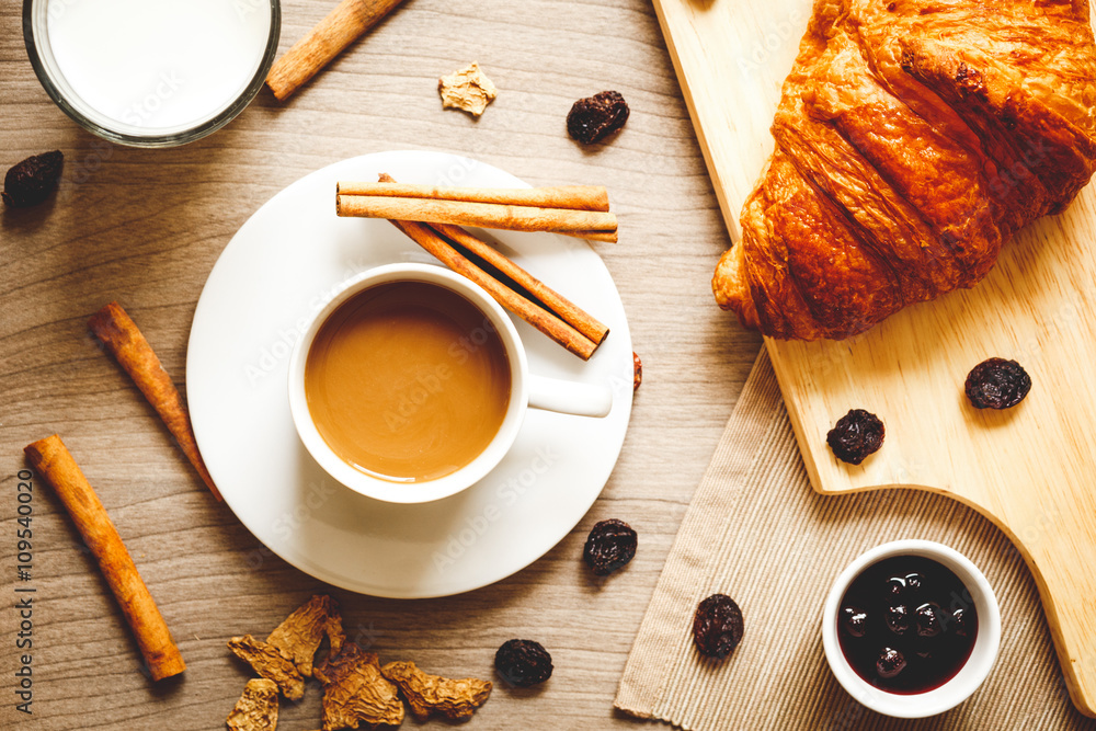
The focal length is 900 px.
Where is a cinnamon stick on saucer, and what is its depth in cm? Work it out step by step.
Pixel: (480, 215)
Opposite edges: (335, 204), (616, 226)
Apparent size = sqrt((616 - 335)^2 + (226 - 204)^2) = 282 px
True size ≈ 9.2 cm
Distance = focal length * true size / apparent size = 900 * 9.2 / 282 = 29.4 cm
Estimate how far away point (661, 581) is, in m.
0.32
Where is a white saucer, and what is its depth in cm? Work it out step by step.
Pixel: (324, 506)
Opposite edges: (213, 270), (578, 556)
Apparent size = sqrt((578 - 213)^2 + (556 - 270)^2) = 464 px
True size ≈ 15.0 cm
Distance = focal length * true size / apparent size = 900 * 15.0 / 464 = 29.1 cm
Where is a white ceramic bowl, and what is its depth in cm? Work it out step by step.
Pixel: (960, 678)
Opposite edges: (844, 687), (989, 582)
Apparent size = sqrt((989 - 844)^2 + (687 - 582)^2) = 179 px
True size ≈ 5.7 cm
Distance = focal length * true size / apparent size = 900 * 5.7 / 179 = 28.7 cm
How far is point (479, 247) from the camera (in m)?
0.30
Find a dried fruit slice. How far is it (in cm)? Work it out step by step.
Pixel: (437, 692)
Opposite edges: (381, 673), (484, 703)
Apparent size = sqrt((484 - 381)^2 + (703 - 673)^2) = 107 px
True size ≈ 3.7 cm
Distance = focal length * true size / apparent size = 900 * 3.7 / 107 = 31.1 cm
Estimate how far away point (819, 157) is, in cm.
27.8
